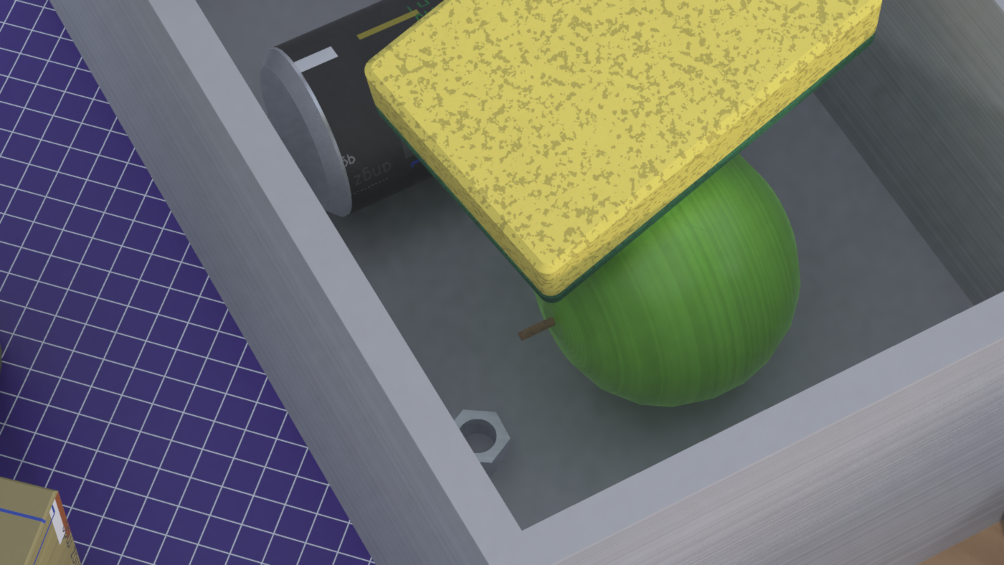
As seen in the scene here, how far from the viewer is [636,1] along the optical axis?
660 millimetres

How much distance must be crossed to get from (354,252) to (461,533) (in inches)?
7.26

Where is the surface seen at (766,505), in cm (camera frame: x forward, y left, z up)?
(61.6, -6.3, -5.3)

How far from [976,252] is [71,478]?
26.3 cm

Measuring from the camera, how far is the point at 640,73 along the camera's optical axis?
0.655m

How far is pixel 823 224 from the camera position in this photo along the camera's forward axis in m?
0.764

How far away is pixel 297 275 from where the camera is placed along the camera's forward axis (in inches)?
25.03

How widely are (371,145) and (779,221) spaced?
11.9cm

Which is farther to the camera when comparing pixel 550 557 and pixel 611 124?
pixel 611 124

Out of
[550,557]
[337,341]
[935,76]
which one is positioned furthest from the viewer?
[935,76]

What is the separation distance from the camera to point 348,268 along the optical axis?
61.8 centimetres

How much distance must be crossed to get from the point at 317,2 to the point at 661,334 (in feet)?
0.628

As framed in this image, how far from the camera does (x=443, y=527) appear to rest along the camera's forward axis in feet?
1.986

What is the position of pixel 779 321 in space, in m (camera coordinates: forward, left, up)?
(0.693, -0.074, -0.010)

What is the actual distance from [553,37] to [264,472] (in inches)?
6.10

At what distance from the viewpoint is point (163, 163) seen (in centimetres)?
74.7

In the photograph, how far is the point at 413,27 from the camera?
0.663m

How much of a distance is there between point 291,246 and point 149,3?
8.1 cm

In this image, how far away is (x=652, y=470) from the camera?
59.0 centimetres

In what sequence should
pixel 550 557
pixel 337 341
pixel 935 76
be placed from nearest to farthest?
pixel 550 557
pixel 337 341
pixel 935 76

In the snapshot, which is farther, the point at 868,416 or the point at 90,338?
the point at 90,338

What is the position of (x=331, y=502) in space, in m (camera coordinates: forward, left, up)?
(0.720, 0.047, -0.061)

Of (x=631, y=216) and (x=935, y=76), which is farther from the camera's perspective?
(x=935, y=76)
